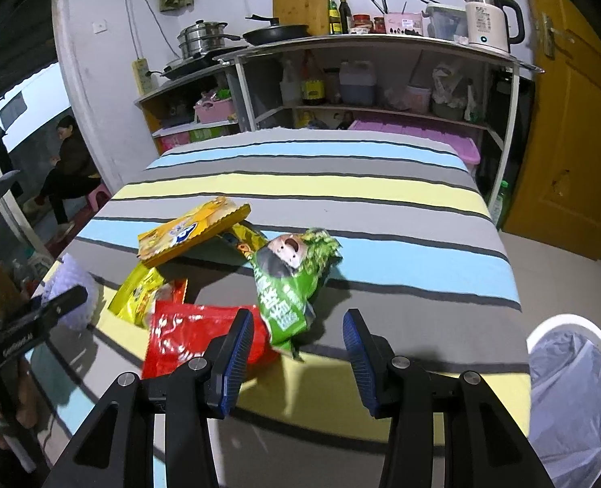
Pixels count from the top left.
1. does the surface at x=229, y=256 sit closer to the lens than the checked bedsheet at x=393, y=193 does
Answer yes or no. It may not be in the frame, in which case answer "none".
none
2. Does this frame include the green wrapper? Answer yes or no.
yes
3. How far does the camera sit from the red wrapper at x=193, y=334? Tell me briefly. It may not be in the frame, in which case answer "none".
The red wrapper at x=193, y=334 sits about 14.3 centimeters away.
